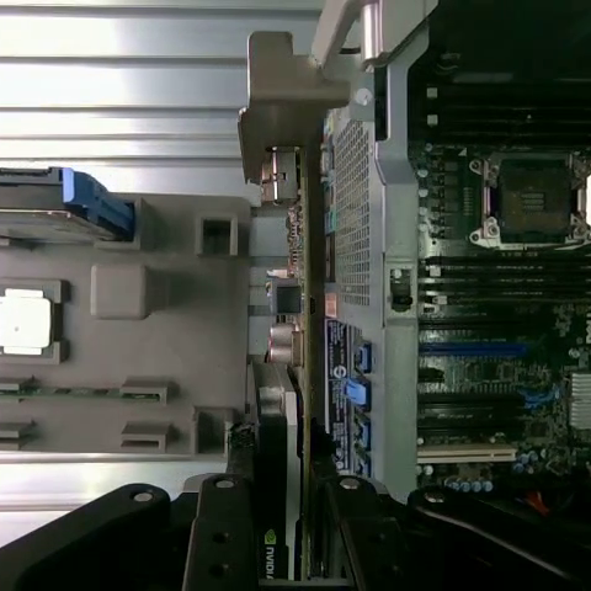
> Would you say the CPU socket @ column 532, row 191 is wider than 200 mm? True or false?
False
